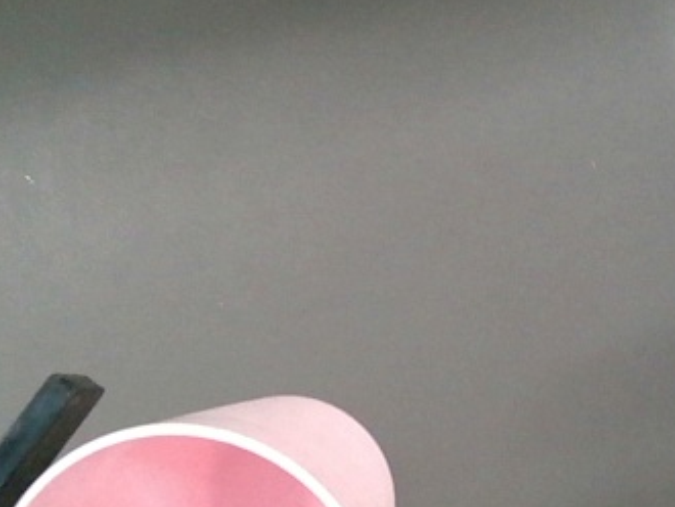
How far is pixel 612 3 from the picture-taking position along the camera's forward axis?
513 mm

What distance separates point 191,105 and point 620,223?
30.3cm

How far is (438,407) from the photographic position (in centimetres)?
54.7

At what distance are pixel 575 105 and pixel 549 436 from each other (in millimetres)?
227

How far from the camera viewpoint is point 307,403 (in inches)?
8.47

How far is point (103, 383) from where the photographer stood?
586 millimetres

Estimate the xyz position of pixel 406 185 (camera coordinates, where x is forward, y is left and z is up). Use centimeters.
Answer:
(54.2, -4.7, 4.6)

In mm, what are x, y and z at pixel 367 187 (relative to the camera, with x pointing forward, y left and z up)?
(546, -21, 44)

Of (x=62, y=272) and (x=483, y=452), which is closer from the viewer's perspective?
(x=483, y=452)

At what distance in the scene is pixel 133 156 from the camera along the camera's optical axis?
0.572m

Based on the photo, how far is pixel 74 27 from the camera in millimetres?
573

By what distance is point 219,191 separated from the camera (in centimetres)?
56.3

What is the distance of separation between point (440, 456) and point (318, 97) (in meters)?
0.263

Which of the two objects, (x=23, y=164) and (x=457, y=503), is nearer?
(x=457, y=503)

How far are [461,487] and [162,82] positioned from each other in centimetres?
35.0

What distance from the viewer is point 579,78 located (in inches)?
20.44

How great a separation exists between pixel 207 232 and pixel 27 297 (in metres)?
0.142

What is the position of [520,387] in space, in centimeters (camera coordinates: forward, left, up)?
(53.6, -12.7, -9.3)

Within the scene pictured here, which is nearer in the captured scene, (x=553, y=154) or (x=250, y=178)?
(x=553, y=154)

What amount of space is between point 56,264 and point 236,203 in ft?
0.457

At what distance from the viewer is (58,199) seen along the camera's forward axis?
1.914 feet
